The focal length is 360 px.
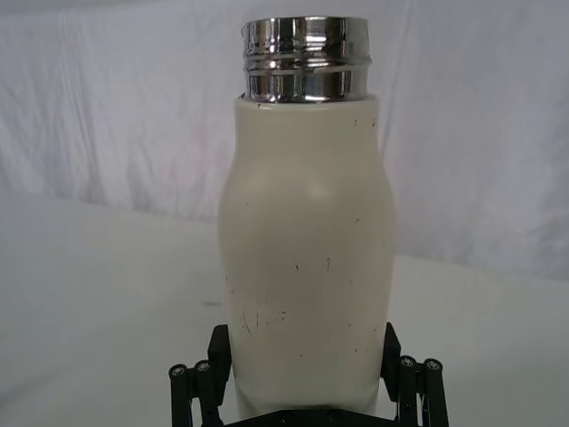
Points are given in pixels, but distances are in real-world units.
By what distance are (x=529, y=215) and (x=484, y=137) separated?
0.110 m

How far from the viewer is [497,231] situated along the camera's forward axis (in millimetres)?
436

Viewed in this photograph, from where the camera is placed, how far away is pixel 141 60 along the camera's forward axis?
54.6 cm

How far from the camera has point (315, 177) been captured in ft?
0.345

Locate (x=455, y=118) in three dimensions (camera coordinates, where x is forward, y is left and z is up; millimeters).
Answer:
(407, -197, 110)

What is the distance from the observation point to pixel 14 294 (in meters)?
0.384

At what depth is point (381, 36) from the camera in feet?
1.328

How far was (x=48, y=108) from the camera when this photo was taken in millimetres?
655

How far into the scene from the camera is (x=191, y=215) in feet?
2.019

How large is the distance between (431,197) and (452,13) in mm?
206

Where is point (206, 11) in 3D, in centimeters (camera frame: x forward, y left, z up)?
(48.1, 10.5, 27.2)

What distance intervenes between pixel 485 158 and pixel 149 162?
504 mm

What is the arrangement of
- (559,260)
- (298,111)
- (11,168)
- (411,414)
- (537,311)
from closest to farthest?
1. (298,111)
2. (411,414)
3. (537,311)
4. (559,260)
5. (11,168)

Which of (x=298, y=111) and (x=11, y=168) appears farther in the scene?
(x=11, y=168)

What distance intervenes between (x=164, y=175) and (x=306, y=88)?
548mm

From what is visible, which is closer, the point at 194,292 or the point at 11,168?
the point at 194,292

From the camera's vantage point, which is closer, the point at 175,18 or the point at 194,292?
the point at 194,292

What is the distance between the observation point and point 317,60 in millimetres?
99

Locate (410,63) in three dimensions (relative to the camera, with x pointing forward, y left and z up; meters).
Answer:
(0.403, -0.143, 0.170)

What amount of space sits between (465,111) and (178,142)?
410 millimetres

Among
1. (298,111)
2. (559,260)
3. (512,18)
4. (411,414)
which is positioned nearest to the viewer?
(298,111)

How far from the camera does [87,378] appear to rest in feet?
0.896

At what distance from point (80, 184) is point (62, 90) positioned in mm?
172
